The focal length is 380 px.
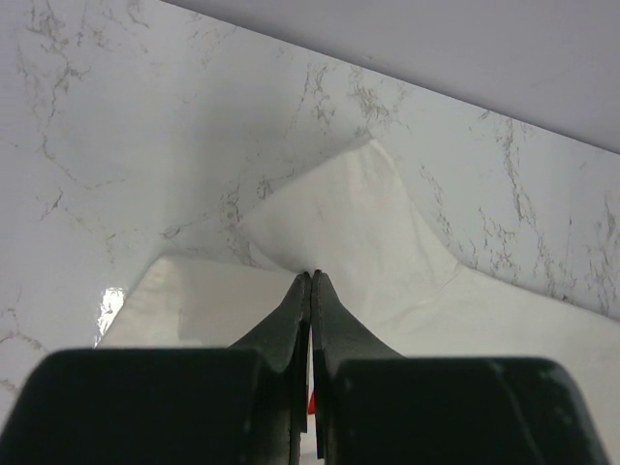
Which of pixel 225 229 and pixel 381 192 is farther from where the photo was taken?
pixel 381 192

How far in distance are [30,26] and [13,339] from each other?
194mm

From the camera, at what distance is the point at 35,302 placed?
235 millimetres

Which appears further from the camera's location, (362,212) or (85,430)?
(362,212)

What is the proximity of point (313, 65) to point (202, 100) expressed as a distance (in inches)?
3.69

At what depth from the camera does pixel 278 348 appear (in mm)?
77

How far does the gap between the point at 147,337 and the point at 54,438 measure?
25.4 centimetres

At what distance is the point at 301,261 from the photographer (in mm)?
282

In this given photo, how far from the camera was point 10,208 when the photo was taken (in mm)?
230

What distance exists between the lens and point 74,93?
242mm

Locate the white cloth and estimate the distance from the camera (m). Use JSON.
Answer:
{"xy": [358, 223], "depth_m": 0.295}

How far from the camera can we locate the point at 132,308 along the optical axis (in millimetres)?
255

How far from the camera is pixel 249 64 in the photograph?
284 millimetres

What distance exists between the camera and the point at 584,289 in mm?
423

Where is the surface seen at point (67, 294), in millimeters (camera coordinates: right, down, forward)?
(-159, 38, 241)

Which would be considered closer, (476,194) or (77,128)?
(77,128)

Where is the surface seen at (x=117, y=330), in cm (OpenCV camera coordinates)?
(-13.2, 6.5, 25.2)

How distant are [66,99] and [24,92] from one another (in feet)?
0.072
